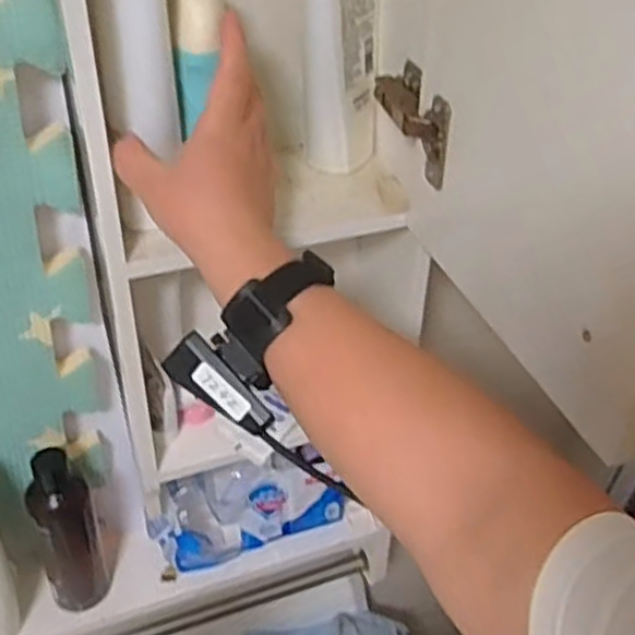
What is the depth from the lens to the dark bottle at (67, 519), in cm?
71.0
